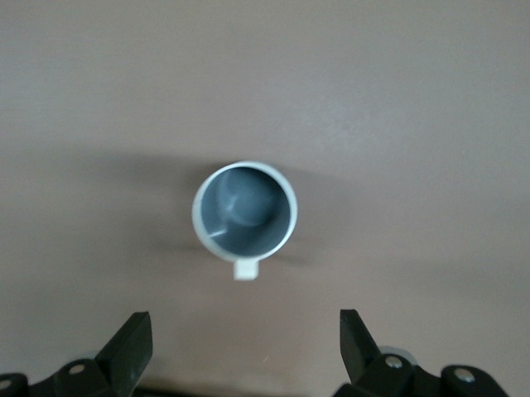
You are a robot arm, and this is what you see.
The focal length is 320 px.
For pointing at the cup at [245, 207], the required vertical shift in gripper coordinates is up.
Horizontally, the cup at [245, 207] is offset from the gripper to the left.
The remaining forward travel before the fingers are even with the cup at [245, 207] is 7.5 in.
